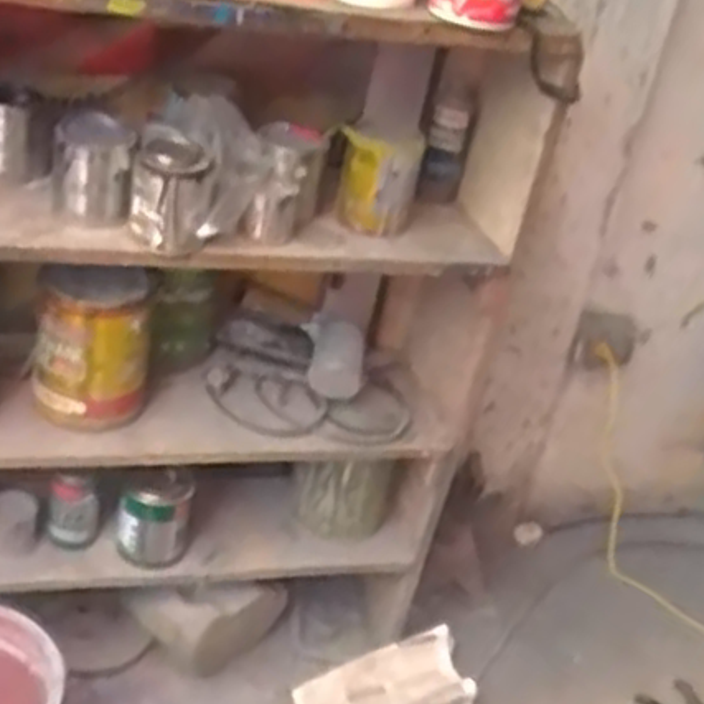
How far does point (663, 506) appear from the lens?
7.358 feet

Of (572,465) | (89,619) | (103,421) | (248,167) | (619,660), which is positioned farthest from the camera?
(572,465)

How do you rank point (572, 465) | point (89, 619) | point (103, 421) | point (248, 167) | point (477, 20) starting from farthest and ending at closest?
point (572, 465) > point (89, 619) > point (103, 421) > point (248, 167) > point (477, 20)

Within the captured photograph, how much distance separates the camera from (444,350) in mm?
1574

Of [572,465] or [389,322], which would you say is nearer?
[389,322]

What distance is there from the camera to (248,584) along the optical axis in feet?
5.266

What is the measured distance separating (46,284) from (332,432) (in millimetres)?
450

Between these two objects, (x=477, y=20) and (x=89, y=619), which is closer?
(x=477, y=20)

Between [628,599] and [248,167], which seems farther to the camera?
[628,599]

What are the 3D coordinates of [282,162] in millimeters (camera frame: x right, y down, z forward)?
(-88, -241, 1337)

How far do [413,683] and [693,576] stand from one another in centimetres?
68.3

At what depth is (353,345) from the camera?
1.548 m

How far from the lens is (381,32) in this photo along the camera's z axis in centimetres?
116.1

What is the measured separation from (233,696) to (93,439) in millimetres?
477

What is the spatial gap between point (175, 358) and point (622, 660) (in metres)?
0.907

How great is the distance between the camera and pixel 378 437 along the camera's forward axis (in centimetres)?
153.4

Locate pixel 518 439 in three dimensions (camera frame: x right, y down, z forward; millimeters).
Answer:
(309, 161, 1988)

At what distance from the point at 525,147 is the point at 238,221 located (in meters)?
0.380

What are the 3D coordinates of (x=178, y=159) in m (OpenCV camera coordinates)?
(-0.204, -0.227, 1.239)

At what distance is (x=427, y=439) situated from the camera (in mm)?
1520

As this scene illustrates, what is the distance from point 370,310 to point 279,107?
371 millimetres

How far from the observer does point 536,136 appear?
4.335 ft

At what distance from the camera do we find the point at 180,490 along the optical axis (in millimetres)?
1504
